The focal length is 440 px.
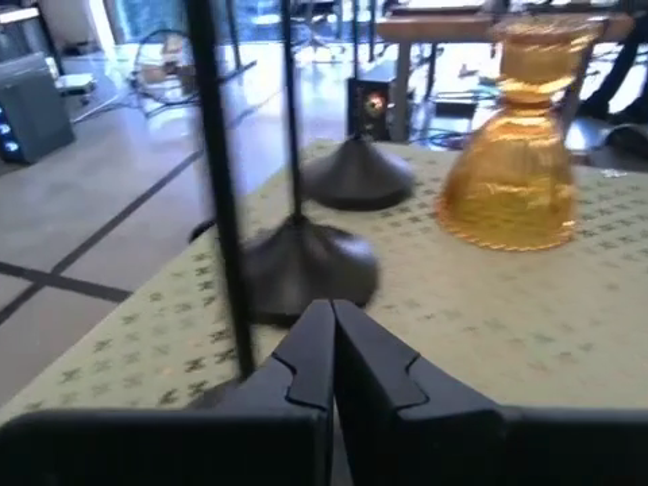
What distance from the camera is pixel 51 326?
157.8 centimetres

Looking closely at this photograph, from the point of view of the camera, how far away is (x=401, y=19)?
1580 millimetres

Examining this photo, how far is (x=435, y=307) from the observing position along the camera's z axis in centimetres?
18.3

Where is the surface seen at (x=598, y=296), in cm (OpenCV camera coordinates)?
(11.1, 2.2, 18.3)

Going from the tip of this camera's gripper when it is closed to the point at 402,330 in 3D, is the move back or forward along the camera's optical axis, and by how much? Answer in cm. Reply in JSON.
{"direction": "forward", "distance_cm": 6.3}

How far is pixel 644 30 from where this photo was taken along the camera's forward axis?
8.042 ft

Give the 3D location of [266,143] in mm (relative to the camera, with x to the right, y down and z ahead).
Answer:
(-384, -654, 2880)

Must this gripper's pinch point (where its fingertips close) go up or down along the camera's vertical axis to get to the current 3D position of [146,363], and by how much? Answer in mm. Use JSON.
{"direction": "down", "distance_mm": 26}

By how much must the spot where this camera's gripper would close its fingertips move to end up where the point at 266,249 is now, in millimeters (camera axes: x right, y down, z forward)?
(-27, -18, 77)

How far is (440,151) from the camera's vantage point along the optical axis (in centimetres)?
30.9

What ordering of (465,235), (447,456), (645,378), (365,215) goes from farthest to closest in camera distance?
(365,215)
(465,235)
(645,378)
(447,456)

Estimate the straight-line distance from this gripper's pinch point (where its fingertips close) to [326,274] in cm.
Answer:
7.0

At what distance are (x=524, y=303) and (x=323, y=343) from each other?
130 millimetres

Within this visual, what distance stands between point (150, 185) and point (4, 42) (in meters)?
1.809

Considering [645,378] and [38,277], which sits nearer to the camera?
[645,378]

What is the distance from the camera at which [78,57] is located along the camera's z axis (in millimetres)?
4676

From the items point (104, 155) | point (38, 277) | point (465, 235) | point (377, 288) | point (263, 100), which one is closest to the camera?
point (377, 288)

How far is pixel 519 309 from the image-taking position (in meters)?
0.179

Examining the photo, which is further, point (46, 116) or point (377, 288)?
point (46, 116)

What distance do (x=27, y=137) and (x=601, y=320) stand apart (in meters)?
3.498

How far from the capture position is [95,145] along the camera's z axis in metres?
3.123

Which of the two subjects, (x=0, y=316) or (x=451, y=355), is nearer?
(x=451, y=355)

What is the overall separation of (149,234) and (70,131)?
1.726 metres

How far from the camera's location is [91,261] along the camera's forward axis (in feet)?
6.258

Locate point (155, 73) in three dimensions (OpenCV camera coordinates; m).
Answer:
(-1.398, -1.407, 3.541)

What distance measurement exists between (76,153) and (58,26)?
2.501 meters

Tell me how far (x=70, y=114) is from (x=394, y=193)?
4.124 meters
